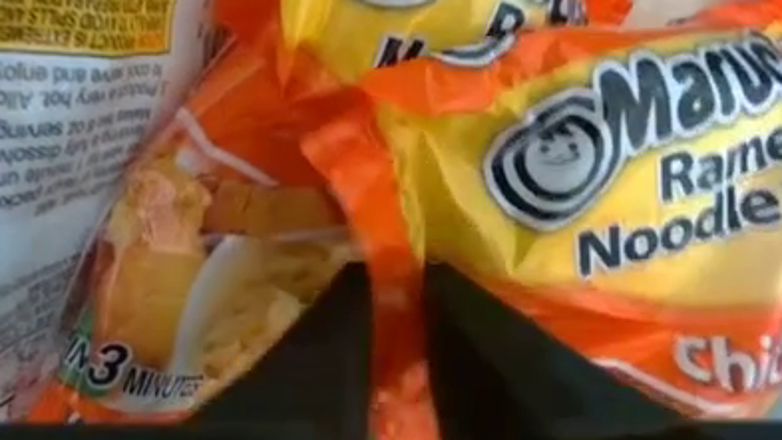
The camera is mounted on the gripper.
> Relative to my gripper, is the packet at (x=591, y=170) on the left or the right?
right
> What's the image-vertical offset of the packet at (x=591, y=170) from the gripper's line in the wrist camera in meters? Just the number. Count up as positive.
0.020
